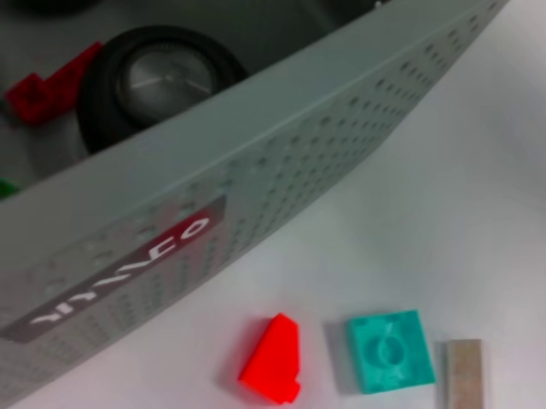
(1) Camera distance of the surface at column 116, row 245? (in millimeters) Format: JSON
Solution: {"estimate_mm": 104}
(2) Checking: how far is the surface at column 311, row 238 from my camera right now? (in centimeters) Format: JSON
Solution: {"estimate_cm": 24.4}
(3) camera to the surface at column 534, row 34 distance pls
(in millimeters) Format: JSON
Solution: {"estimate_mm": 314}
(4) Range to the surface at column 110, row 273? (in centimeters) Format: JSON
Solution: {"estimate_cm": 11.9}
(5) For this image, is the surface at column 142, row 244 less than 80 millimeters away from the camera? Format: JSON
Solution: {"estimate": false}
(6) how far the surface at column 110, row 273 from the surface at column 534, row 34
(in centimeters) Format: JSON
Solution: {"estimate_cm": 30.1}
